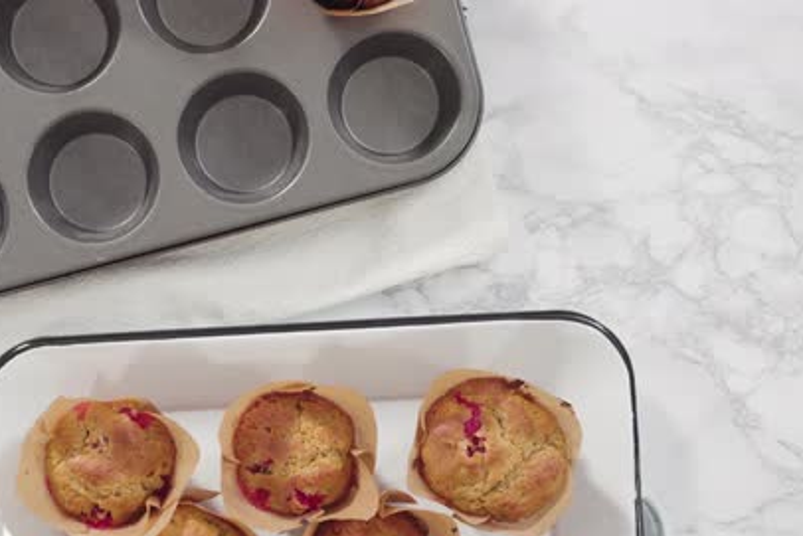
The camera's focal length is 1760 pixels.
1. narrower than 3.6 cm, the baked muffin near (493, 451)?
1. Yes 2. No
2
2. What distance is the baked muffin near (493, 451) from the camera at?
1. 87.3 cm 2. 144.7 cm
1
